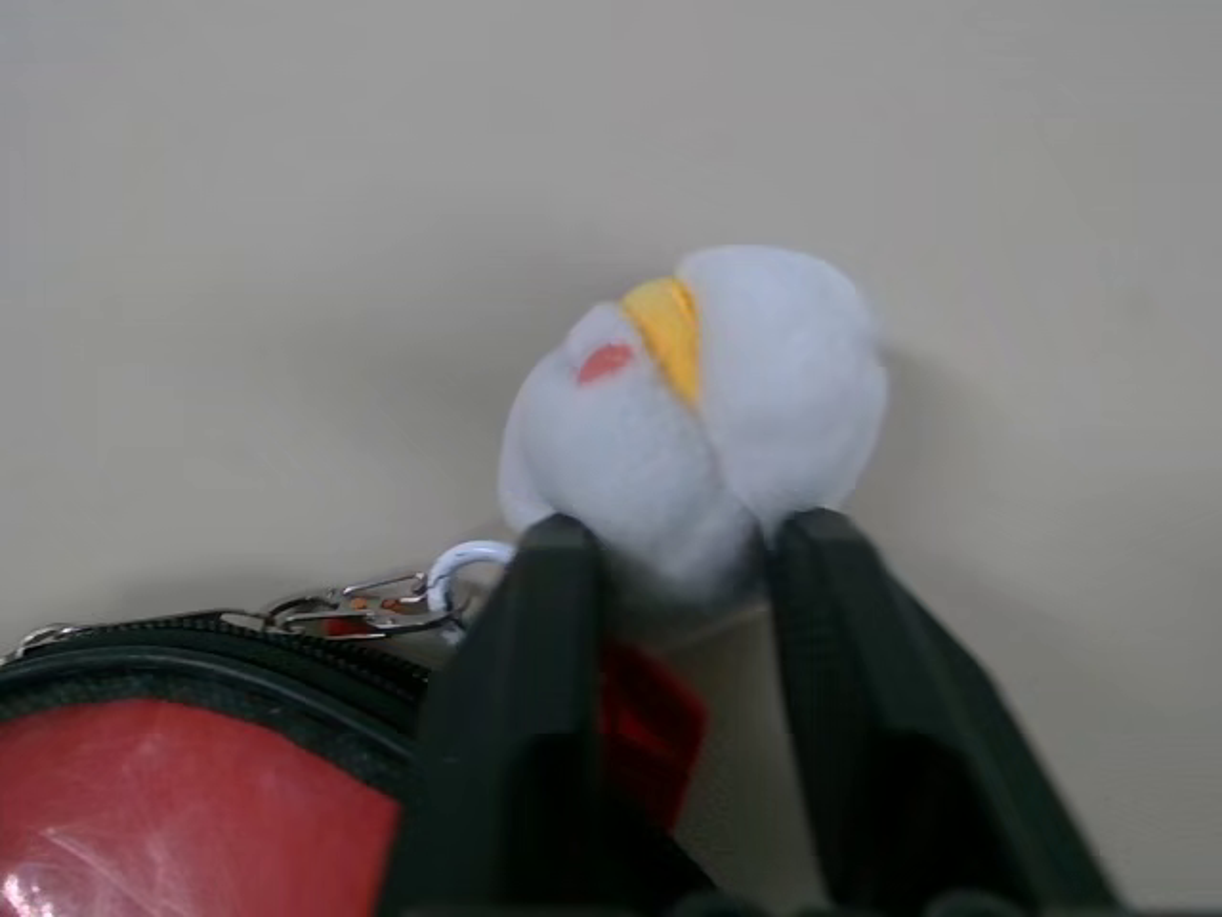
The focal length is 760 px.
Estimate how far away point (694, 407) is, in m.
0.09
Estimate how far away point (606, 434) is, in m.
0.09
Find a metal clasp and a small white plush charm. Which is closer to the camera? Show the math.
Metal clasp: pixel (365, 606), depth ≈ 11.6 cm
Small white plush charm: pixel (695, 411), depth ≈ 8.9 cm
Comparison: 8.9 < 11.6
Answer: small white plush charm
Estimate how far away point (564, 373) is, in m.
0.09
